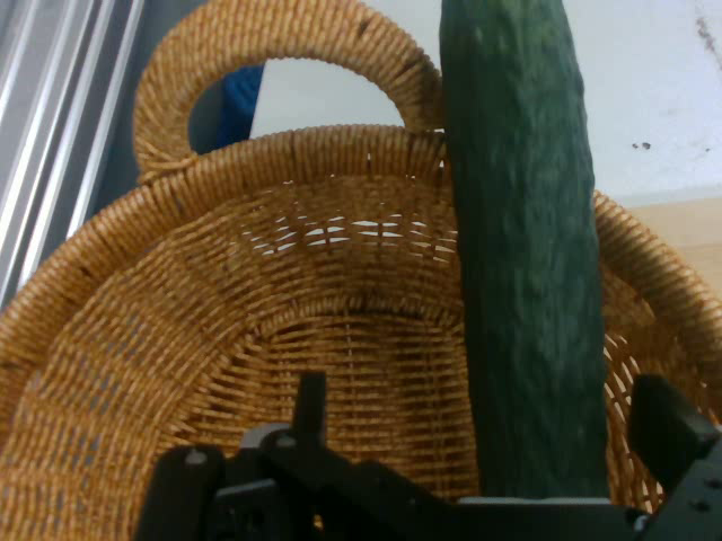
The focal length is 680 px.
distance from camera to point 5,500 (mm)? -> 243
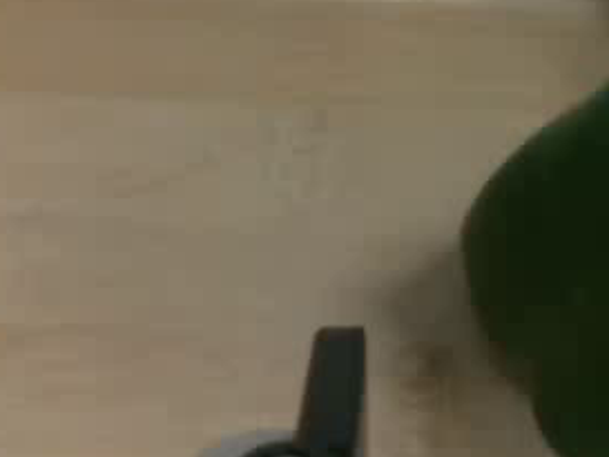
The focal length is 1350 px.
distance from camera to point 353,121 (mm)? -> 277
